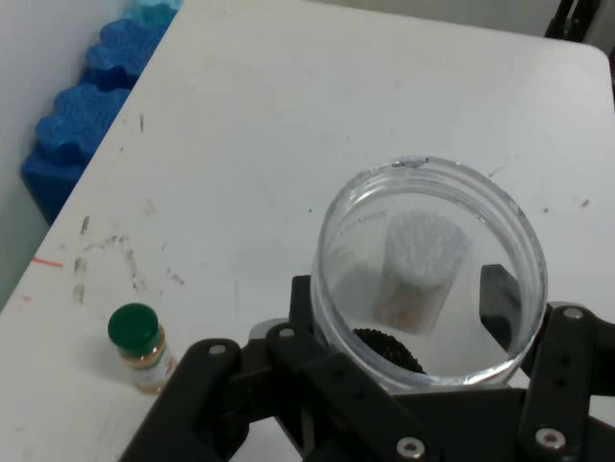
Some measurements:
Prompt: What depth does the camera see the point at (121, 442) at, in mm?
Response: Looks like 484 mm.

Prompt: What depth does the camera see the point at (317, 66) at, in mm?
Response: Looks like 764 mm.

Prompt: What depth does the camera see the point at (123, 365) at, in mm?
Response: Looks like 522 mm.

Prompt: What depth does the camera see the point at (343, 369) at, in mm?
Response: Looks like 118 mm.

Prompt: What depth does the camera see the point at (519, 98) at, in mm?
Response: Looks like 737 mm.

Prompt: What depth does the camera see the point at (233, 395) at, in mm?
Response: Looks like 134 mm.

